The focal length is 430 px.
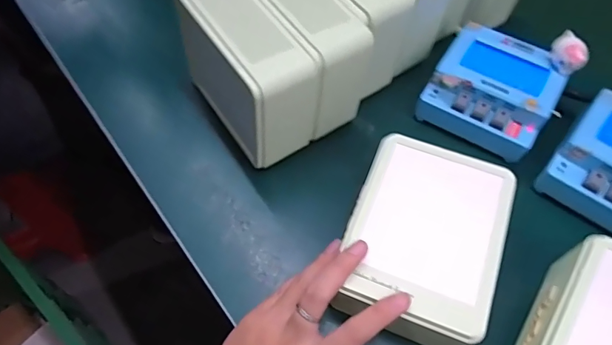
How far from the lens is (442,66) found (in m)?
0.408

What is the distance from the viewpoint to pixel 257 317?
0.302m

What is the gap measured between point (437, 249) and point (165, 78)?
1.260ft

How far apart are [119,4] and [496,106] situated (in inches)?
18.38

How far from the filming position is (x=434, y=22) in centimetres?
42.6

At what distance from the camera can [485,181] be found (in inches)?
13.29

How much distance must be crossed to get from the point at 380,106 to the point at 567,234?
198 millimetres

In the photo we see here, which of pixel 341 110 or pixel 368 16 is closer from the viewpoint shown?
pixel 368 16

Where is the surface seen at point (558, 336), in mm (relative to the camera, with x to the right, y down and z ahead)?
(159, 104, 276)

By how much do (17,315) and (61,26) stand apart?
25.79 inches

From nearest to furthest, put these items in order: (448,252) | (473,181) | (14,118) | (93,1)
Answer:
(448,252)
(473,181)
(93,1)
(14,118)

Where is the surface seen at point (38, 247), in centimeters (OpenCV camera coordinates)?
(-65.4, 18.3, 99.8)

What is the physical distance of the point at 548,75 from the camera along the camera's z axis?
0.410 metres

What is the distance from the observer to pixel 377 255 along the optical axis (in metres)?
0.300

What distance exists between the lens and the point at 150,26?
0.563 m

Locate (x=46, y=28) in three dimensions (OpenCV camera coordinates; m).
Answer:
(-0.307, -0.169, 0.508)

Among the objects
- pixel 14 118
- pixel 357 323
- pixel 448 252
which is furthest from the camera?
pixel 14 118

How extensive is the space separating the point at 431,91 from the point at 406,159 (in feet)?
0.333

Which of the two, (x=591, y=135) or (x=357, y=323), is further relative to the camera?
(x=591, y=135)

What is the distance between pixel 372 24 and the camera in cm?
35.9

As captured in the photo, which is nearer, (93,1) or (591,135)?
(591,135)

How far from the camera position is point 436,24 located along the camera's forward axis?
1.417 ft

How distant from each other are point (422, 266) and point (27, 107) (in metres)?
0.765
